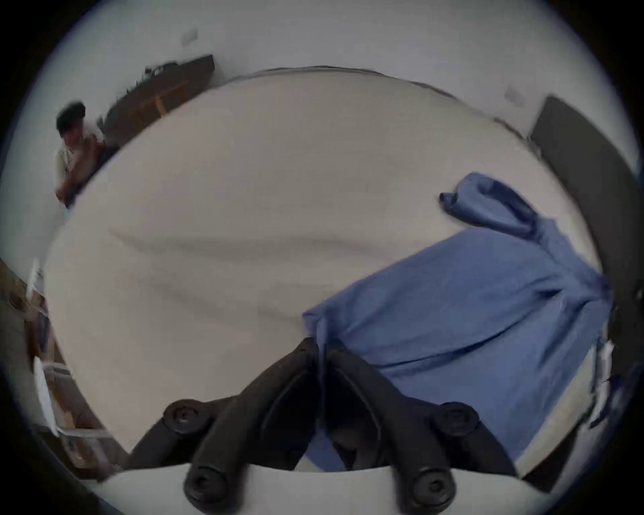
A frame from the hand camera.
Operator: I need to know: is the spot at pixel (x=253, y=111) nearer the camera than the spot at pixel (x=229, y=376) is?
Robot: no
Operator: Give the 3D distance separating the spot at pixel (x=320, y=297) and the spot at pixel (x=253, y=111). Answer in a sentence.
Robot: I'd say 38.4 centimetres.
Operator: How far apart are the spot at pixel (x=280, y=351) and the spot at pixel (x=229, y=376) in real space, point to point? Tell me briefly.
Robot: Looks like 3.5 centimetres.
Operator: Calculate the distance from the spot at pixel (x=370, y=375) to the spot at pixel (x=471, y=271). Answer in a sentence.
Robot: It's about 12.0 centimetres.
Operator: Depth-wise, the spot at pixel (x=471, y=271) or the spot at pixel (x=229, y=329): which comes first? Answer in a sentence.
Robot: The spot at pixel (x=229, y=329) is nearer the lens.
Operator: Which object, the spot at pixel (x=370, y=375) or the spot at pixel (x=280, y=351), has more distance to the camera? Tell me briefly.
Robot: Probably the spot at pixel (x=280, y=351).
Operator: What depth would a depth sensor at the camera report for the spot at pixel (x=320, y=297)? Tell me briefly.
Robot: 11.5 centimetres from the camera.
